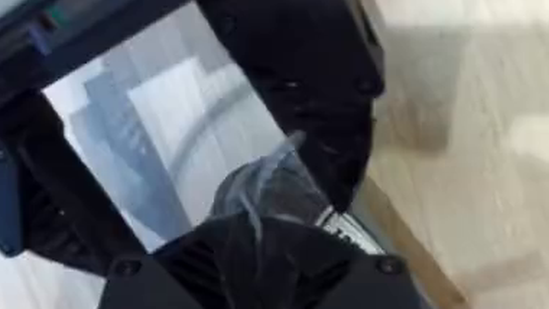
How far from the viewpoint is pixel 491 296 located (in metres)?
0.27

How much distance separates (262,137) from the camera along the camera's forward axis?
279 mm

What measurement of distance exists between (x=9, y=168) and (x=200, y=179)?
109 millimetres

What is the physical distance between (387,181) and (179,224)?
11.8 centimetres

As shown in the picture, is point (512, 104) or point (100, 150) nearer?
point (512, 104)

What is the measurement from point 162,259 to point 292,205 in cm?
6.7

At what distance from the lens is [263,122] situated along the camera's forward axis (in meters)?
0.28

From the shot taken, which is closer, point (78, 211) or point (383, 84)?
point (383, 84)

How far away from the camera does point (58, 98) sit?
0.992 ft

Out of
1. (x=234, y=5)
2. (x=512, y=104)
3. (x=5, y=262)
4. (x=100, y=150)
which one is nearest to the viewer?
(x=234, y=5)

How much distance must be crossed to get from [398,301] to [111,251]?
0.13m

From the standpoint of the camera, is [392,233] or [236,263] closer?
[236,263]

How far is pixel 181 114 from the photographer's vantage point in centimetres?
28.7

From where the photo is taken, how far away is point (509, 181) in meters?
0.26

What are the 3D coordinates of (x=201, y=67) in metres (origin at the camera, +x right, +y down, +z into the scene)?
(-0.039, -0.046, 0.280)

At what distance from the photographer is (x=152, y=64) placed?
0.937 feet

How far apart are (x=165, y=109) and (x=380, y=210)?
127 millimetres

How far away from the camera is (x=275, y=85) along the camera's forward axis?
6.79 inches

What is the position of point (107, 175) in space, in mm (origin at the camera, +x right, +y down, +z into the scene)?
(-97, 12, 304)

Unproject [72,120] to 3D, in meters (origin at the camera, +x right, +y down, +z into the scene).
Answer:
(-0.116, -0.019, 0.302)

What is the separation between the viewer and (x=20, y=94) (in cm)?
20.4

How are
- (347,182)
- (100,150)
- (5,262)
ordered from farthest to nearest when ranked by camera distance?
(5,262) > (100,150) > (347,182)

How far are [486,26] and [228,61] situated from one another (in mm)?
123
